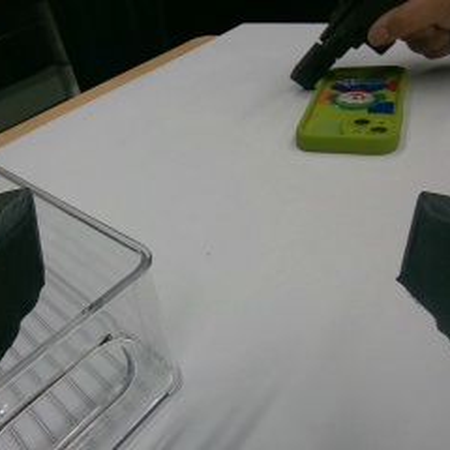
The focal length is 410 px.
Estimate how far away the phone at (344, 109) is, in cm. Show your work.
Real span ≈ 7.4 cm
Endpoints: (306, 109), (402, 109)
Span in pixels = 402 - 306 = 96 px
Distance from the camera = focal length * real span / span in pixels = 410 * 7.4 / 96 = 31.6 cm
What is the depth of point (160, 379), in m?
0.178
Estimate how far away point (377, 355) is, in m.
0.175
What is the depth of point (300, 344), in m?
0.186
